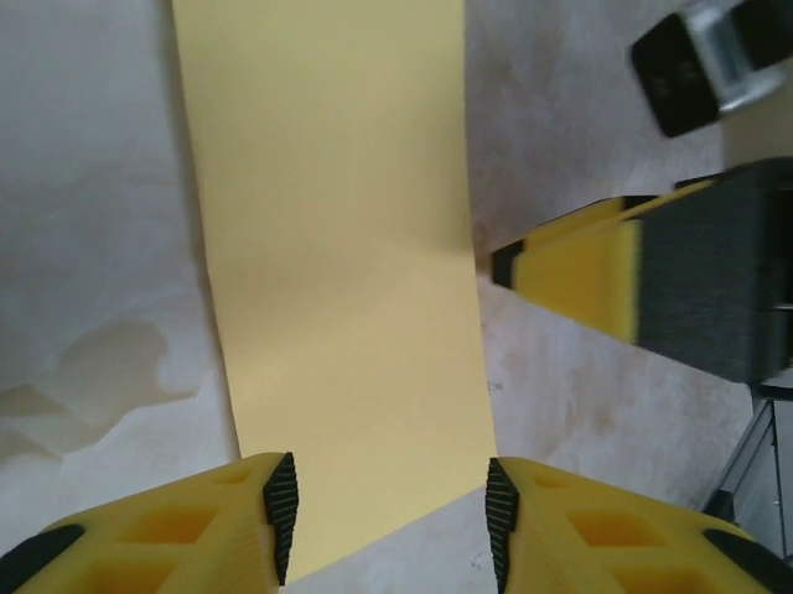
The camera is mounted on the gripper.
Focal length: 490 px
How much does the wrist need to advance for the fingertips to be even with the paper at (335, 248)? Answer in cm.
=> Something like 9.2 cm.
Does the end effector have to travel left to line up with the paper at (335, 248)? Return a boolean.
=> true
